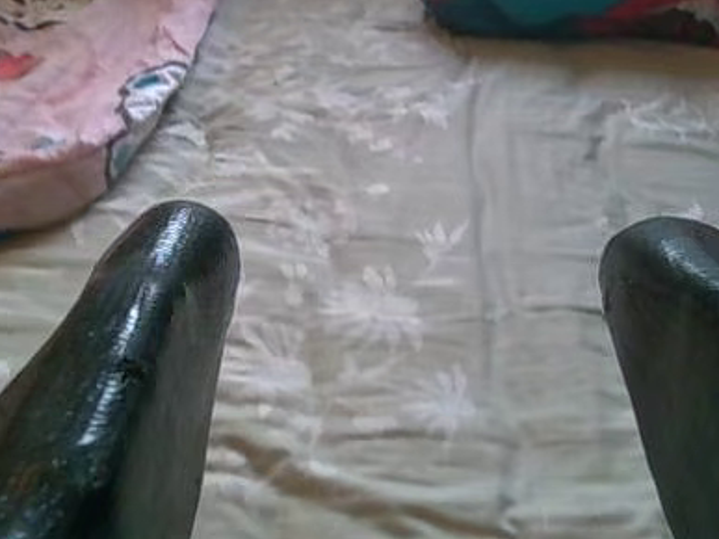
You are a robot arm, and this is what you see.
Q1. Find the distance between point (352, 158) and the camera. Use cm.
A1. Approximately 76.0 cm

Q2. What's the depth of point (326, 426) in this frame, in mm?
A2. Approximately 513 mm

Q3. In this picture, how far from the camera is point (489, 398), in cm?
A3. Approximately 53.9 cm

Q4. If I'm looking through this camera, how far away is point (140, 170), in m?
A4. Approximately 0.718 m

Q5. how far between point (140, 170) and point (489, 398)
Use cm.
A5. Approximately 40.1 cm

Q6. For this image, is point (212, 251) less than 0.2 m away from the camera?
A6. Yes

